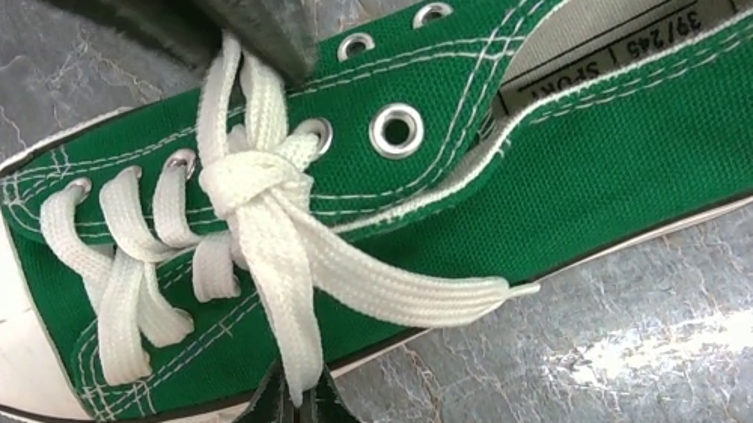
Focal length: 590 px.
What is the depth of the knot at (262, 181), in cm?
10.7
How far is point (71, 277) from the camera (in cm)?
15.1
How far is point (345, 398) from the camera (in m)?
0.18
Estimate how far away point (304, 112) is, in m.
0.11
